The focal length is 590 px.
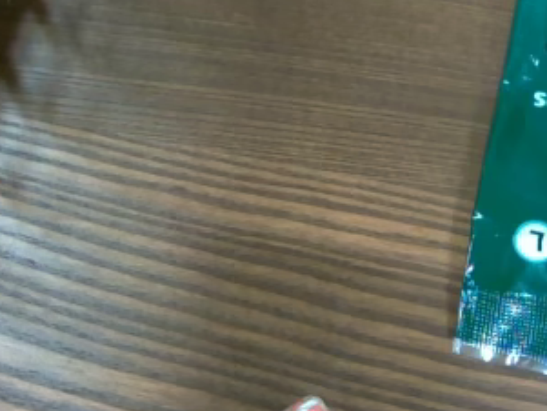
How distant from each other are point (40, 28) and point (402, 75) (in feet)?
0.521

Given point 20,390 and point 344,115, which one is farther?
point 344,115

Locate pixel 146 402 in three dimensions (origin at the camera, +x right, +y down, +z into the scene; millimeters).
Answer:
(-41, 63, 197)

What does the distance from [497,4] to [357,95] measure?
0.092 metres

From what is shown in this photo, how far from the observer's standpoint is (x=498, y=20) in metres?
0.270

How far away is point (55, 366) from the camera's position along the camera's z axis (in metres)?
0.200

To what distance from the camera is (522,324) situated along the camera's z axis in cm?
20.9

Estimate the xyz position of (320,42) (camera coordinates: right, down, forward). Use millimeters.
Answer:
(21, -73, 259)

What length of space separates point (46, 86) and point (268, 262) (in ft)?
0.385

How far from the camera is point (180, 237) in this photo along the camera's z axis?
220mm

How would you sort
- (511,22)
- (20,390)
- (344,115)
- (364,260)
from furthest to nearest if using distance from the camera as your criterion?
(511,22) > (344,115) > (364,260) > (20,390)

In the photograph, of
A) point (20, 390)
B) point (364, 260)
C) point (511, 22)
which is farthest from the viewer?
point (511, 22)

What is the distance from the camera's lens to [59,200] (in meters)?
0.223

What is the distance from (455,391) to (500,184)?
8.0 centimetres

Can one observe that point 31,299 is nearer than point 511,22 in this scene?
Yes

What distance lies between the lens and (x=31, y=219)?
22.0cm

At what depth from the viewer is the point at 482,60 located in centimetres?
26.0

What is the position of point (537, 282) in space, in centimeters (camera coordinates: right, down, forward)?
(9.5, 2.8, 21.2)

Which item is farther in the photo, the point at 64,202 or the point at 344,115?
the point at 344,115

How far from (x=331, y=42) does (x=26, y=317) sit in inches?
6.48

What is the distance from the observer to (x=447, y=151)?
0.240 metres

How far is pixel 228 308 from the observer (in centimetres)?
21.0

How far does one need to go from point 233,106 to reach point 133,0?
7.2 cm
